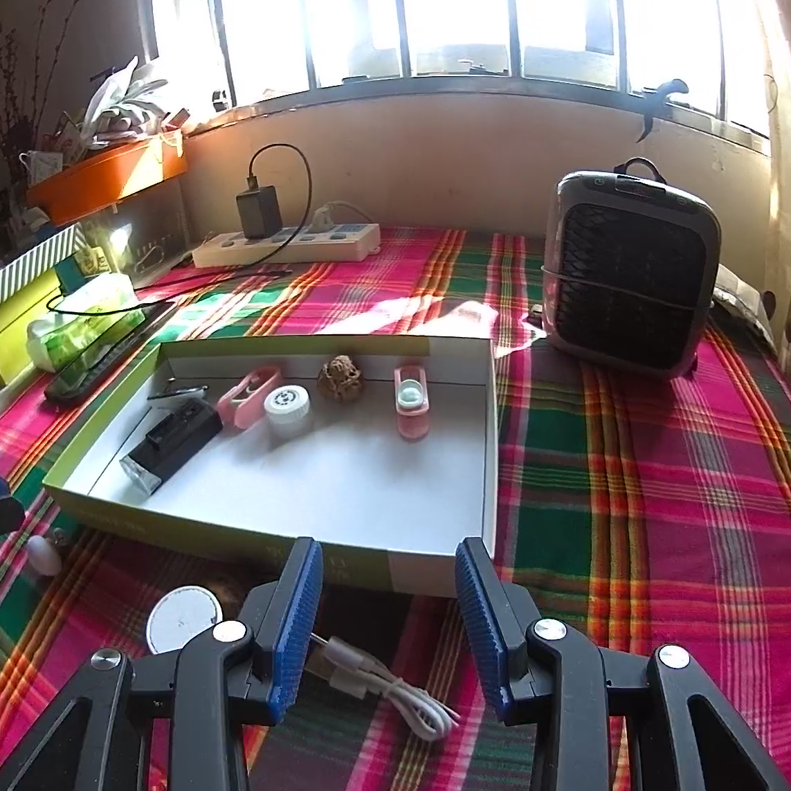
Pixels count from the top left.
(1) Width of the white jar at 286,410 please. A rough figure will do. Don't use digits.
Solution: twenty-six millimetres
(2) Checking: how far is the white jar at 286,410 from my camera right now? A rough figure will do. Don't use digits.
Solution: two hundred thirty-five millimetres
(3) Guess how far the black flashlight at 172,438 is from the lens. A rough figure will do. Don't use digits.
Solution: two hundred twenty-eight millimetres
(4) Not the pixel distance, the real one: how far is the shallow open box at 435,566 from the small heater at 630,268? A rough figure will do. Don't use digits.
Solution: two hundred ten millimetres
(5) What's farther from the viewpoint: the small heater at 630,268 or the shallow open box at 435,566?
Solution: the small heater
